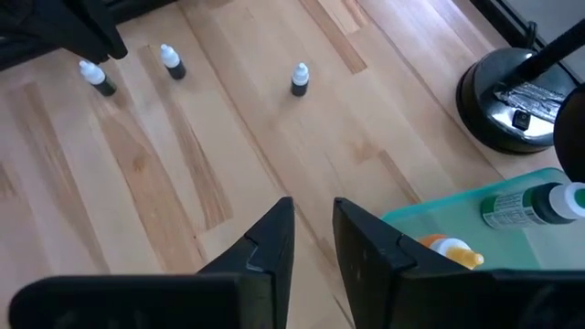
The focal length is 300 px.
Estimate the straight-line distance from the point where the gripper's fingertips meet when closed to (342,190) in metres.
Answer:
0.212

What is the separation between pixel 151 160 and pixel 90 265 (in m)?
0.116

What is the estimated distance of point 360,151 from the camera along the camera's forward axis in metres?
0.330

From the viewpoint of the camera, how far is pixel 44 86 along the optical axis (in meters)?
0.339

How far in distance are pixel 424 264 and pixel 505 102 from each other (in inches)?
13.42

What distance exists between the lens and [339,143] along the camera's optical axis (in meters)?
0.332

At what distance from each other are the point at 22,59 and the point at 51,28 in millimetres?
302

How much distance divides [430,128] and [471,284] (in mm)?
335

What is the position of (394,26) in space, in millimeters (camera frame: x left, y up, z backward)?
(-132, 176, -382)

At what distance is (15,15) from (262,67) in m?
0.249

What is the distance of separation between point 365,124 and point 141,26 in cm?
30.1

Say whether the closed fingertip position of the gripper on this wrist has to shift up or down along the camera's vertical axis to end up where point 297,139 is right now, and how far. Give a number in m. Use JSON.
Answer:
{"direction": "up", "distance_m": 0.045}

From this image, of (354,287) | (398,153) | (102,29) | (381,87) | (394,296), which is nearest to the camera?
(394,296)

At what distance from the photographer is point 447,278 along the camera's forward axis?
46mm

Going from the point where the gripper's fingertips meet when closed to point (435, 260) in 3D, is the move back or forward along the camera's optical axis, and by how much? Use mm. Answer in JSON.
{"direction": "back", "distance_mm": 44}

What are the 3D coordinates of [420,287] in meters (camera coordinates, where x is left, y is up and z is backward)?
(-0.023, -0.022, -0.054)

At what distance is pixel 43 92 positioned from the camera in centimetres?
33.7

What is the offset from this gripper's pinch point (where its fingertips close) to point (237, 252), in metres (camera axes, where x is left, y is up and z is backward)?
(0.023, -0.002, 0.042)

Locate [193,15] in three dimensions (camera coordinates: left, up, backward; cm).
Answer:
(12.4, 18.8, -37.6)

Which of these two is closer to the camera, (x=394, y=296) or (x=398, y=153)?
(x=394, y=296)

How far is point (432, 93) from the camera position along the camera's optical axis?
0.355 meters

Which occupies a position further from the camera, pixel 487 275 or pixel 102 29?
pixel 102 29

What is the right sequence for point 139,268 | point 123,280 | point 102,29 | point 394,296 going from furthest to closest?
1. point 139,268
2. point 102,29
3. point 394,296
4. point 123,280

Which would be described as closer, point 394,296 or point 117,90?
point 394,296

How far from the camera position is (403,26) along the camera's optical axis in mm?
383

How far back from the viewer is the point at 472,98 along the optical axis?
32.8 cm

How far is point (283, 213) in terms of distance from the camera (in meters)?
0.092
